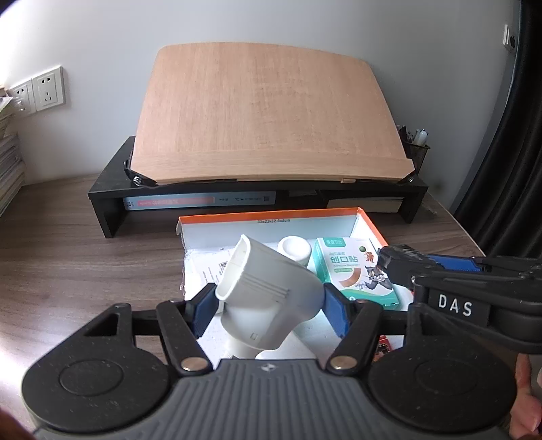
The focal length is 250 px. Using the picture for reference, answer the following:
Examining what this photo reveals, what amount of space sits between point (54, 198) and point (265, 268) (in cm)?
48.9

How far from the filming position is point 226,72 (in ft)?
1.055

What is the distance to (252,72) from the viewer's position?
1.079 feet

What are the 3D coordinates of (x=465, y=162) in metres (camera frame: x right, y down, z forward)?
(0.618, -0.218, 0.604)

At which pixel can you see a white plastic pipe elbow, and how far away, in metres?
[268, 298], 0.120 metres

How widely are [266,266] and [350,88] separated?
0.372 m

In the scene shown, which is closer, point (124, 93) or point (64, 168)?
point (124, 93)

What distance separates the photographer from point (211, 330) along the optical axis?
0.734ft

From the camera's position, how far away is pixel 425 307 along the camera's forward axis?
3.31 inches

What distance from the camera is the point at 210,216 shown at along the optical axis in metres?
0.278

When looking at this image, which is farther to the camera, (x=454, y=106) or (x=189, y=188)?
(x=454, y=106)

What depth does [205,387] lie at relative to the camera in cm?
5.0

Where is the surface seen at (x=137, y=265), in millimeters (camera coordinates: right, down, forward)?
(-161, 41, 274)

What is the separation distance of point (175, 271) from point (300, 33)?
17.25 inches

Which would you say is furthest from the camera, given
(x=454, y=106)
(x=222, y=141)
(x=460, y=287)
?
(x=454, y=106)

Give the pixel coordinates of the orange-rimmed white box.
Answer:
(271, 215)

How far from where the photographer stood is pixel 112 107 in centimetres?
36.6

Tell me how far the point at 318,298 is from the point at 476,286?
8.2cm

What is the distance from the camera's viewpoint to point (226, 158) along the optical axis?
0.892 ft

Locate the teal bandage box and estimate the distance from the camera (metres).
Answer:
(352, 271), 0.255 metres
